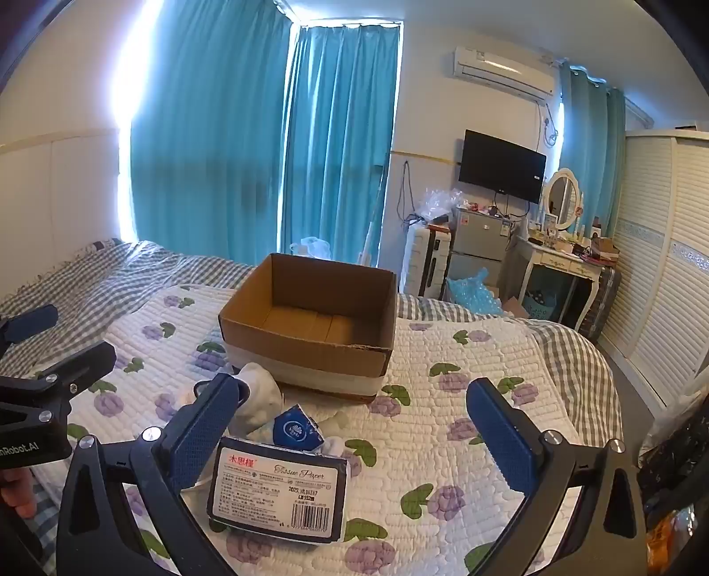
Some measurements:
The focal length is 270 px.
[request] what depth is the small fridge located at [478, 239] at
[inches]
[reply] about 66.8 in
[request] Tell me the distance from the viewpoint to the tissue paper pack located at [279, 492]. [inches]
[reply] about 6.8 in
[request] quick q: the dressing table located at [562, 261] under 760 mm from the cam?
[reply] no
